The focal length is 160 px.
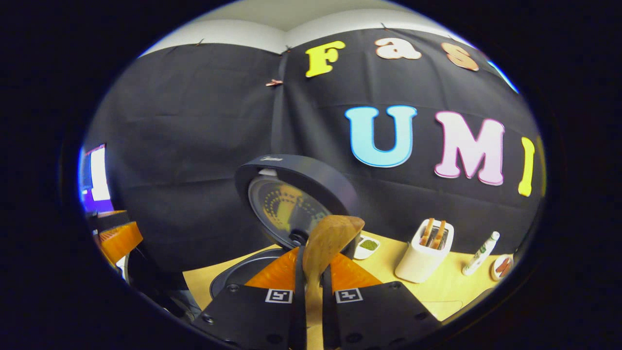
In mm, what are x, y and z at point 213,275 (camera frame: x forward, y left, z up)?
(334, 322, -357)

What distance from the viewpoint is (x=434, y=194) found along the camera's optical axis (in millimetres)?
514

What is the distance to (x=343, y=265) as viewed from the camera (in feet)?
0.329

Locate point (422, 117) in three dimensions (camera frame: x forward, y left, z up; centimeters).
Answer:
(48.5, -46.8, 29.5)

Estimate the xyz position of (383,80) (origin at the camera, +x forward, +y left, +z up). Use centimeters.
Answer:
(52.7, -33.4, 51.8)

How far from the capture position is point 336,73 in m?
0.631

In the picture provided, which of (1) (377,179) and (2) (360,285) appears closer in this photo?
(2) (360,285)

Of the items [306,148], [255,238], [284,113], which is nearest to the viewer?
[306,148]

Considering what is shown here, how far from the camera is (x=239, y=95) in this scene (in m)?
0.819

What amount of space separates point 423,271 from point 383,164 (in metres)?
0.507

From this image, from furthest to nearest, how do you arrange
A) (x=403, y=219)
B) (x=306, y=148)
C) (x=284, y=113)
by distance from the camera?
(x=284, y=113) > (x=306, y=148) > (x=403, y=219)

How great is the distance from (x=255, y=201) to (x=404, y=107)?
0.687 meters

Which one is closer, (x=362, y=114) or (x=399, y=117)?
(x=399, y=117)

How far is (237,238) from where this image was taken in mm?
952

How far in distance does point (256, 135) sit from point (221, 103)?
0.365 m

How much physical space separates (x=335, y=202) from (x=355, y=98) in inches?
26.52

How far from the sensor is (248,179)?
230 millimetres

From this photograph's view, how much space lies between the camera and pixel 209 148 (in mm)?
793

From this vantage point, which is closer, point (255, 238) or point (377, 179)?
point (377, 179)

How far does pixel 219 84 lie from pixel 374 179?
1.176 meters

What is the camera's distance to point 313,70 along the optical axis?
691mm

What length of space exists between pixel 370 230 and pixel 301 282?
72.3 centimetres

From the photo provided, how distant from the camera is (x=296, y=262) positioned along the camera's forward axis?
105mm
